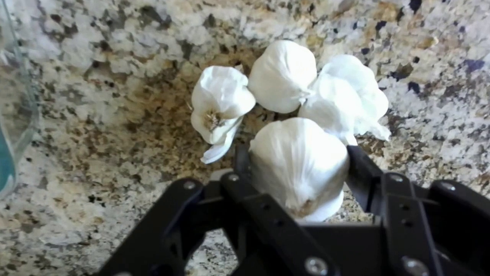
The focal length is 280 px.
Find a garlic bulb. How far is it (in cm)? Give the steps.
Location: (283, 73)
Edge pixels: (261, 105), (308, 49)
Apparent size = √((308 - 261)² + (105 - 49)²) = 73 px
Actual size ≈ 4.8 cm
Depth = focal length × actual size / apparent size = 280 × 4.8 / 73 = 18.4 cm
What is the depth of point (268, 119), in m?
0.226
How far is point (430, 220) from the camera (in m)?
0.115
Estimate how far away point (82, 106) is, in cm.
21.5
